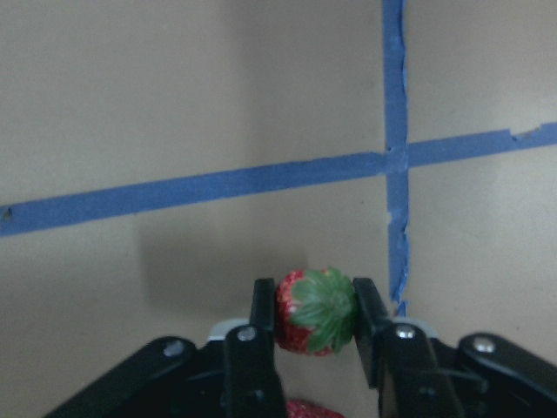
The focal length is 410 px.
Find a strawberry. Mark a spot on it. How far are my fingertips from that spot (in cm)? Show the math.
Where the fingertips would meet: at (314, 306), depth: about 15.9 cm
Strawberry: at (316, 300), depth: about 13.3 cm
Forward = object depth - fingertip depth = 13.3 - 15.9 = -2.6 cm
Right of the fingertips: about -0.1 cm
Down from the fingertips: about -0.8 cm
Distance = sqrt(forward^2 + right^2 + down^2) = sqrt((-2.6)^2 + (-0.1)^2 + (-0.8)^2) = 2.7 cm
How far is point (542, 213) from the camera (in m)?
0.190
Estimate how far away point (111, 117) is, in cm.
13.1
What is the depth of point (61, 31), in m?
0.121
